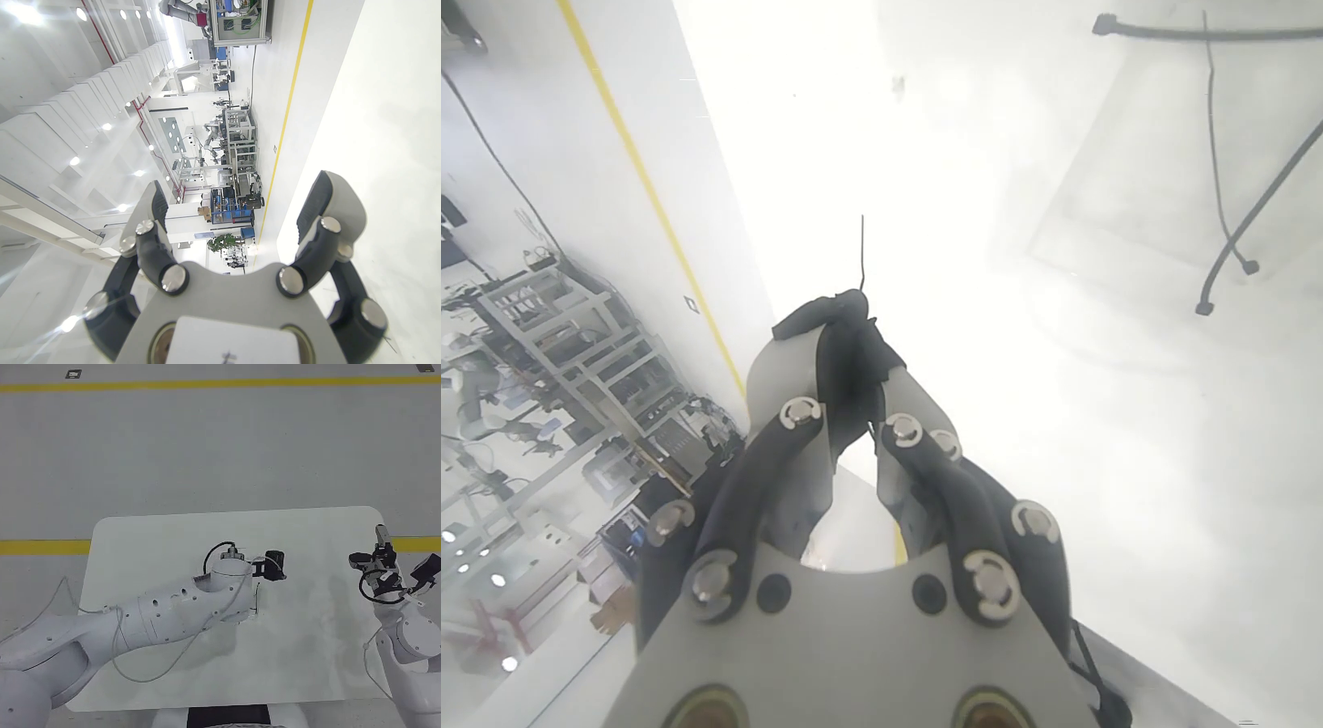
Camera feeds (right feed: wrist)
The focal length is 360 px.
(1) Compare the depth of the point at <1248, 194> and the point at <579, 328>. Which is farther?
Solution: point at <579, 328>
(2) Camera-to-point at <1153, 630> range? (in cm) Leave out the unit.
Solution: 38.5
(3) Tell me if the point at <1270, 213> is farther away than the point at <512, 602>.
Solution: No
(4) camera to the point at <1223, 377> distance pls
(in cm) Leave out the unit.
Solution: 19.9
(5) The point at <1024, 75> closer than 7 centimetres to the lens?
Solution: No
